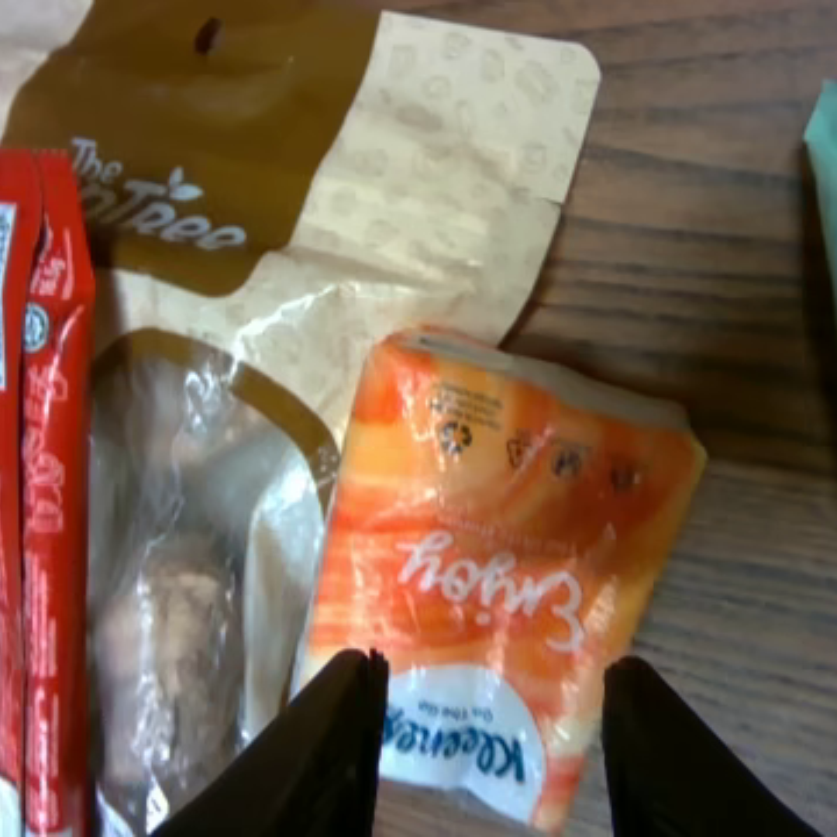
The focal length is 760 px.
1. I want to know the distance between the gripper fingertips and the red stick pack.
4.0 inches.
